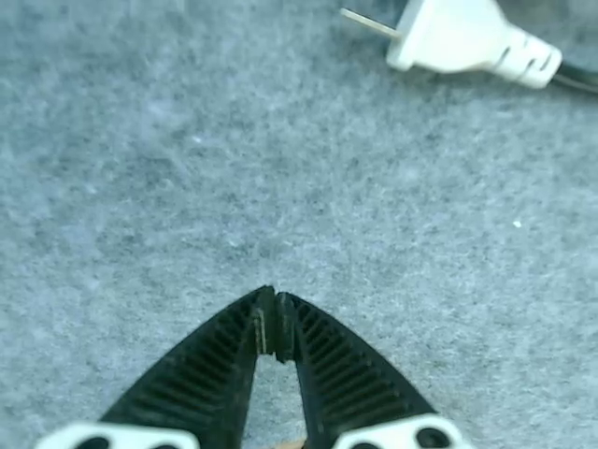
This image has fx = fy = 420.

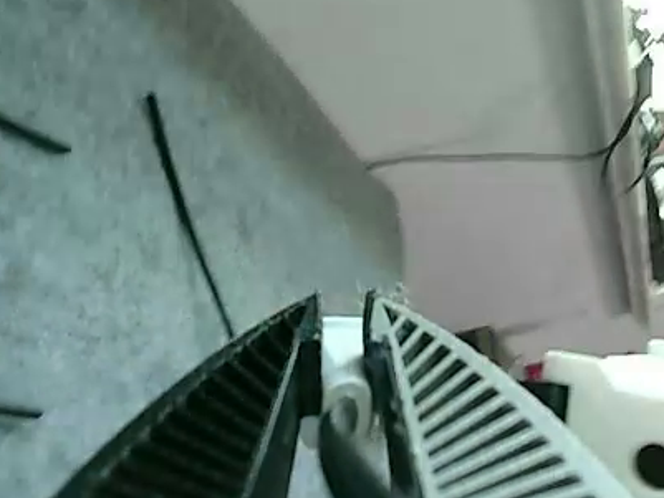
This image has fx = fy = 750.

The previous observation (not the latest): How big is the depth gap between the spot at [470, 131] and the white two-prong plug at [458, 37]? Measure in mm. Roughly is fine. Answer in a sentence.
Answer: My estimate is 20 millimetres.
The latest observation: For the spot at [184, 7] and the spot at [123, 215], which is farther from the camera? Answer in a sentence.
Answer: My answer is the spot at [184, 7].
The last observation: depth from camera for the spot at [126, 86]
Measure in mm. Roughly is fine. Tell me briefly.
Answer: Roughly 359 millimetres from the viewpoint.
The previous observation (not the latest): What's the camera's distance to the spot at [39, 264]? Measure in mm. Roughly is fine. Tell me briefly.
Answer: Roughly 133 millimetres from the viewpoint.
